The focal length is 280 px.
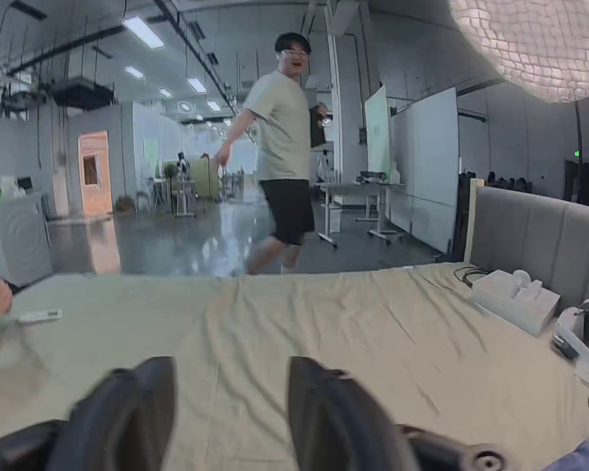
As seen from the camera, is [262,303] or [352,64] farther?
[352,64]

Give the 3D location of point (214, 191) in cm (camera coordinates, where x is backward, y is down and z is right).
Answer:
(-687.3, -116.8, -205.1)

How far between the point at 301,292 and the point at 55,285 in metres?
1.00

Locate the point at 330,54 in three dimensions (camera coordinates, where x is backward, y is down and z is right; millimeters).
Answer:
(-5576, -4199, 1023)

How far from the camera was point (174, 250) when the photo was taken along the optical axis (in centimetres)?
323.6

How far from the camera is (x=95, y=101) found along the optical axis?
5.26 metres

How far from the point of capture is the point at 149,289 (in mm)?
870

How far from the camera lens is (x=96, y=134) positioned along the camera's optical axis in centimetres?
579.1

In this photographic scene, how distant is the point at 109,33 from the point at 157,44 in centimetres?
96.9

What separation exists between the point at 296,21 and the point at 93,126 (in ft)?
19.57

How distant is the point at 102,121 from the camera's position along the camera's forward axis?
572.8 centimetres

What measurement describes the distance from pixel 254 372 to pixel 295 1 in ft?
22.28

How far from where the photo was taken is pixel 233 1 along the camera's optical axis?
2809mm

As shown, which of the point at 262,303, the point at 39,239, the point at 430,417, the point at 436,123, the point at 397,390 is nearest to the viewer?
the point at 430,417

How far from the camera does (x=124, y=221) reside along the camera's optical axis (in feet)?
16.66

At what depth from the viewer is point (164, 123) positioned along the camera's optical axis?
264.28 inches

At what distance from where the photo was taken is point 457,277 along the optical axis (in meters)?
1.02

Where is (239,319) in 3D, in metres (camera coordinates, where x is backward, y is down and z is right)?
(-0.722, 0.230, -0.145)

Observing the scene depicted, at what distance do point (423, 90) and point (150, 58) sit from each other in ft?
22.92

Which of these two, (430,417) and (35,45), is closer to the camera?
(430,417)

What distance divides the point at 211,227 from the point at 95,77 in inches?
211.44

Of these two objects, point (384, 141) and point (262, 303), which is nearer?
point (262, 303)

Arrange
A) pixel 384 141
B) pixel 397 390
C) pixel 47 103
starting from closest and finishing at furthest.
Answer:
pixel 397 390
pixel 384 141
pixel 47 103
